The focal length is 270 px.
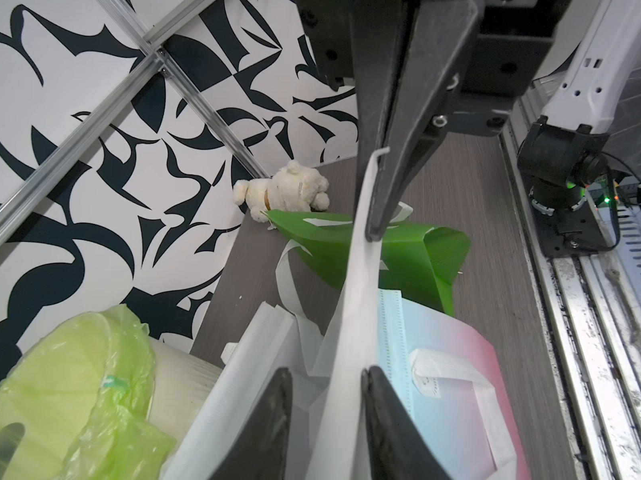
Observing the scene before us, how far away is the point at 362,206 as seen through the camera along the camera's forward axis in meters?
0.101

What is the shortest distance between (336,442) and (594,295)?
454mm

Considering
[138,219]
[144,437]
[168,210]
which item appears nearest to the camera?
[144,437]

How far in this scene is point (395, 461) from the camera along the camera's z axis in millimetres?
62

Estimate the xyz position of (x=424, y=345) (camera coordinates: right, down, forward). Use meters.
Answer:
(0.094, 0.088, 0.242)

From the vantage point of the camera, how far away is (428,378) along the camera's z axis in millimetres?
228

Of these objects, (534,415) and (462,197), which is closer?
(534,415)

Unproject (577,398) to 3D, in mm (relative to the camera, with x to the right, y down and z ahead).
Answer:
(303, 175, 319)

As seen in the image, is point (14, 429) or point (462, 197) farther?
point (462, 197)

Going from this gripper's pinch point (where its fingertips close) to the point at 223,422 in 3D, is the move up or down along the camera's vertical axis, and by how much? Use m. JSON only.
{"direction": "down", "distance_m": 0.105}

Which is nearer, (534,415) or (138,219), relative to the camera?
(534,415)

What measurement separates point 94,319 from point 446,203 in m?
0.600

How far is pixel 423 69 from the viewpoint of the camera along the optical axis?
0.306ft

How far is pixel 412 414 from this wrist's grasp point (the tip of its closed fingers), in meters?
0.142

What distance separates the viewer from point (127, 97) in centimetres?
60.5

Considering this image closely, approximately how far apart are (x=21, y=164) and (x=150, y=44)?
1.303 feet

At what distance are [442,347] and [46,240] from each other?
2.184ft

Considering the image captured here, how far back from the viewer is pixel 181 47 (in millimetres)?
676

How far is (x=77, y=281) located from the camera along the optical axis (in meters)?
0.529

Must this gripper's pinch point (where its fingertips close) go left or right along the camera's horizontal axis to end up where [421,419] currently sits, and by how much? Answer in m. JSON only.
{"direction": "right", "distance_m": 0.076}

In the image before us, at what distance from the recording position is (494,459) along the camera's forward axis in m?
0.228

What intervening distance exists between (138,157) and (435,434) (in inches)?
29.87

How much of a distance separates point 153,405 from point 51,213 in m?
0.433

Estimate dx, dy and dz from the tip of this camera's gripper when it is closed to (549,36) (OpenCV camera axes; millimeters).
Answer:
(89, -123, 6)

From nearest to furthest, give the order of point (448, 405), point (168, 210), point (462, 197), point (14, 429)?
point (448, 405) < point (14, 429) < point (462, 197) < point (168, 210)

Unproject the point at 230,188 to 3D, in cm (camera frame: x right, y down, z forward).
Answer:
(-29.6, -16.3, 89.3)

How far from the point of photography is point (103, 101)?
0.577m
